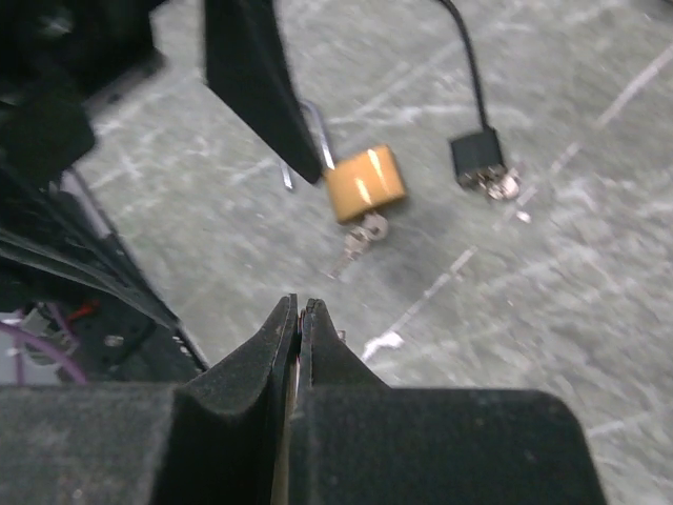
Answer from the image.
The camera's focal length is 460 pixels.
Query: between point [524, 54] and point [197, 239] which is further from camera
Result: Point [197, 239].
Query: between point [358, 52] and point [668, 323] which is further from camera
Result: Point [358, 52].
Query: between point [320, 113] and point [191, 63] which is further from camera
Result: Point [191, 63].
